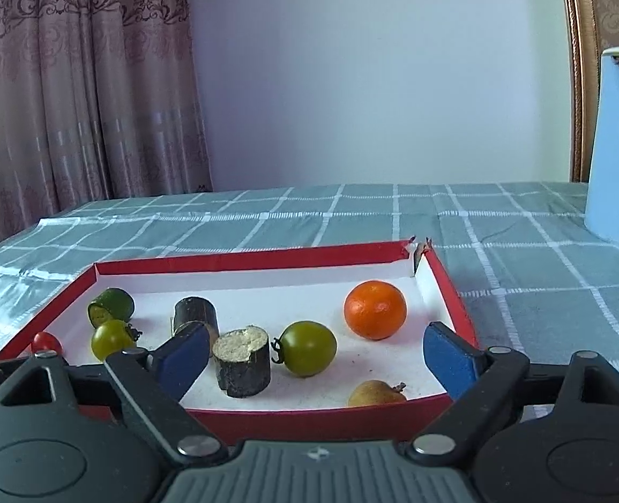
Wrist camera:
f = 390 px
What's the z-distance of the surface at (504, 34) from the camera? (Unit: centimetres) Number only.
85.3
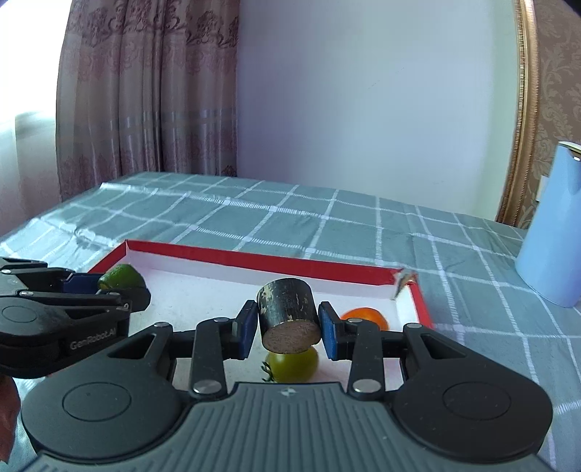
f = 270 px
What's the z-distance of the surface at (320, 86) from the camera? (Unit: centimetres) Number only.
98.2
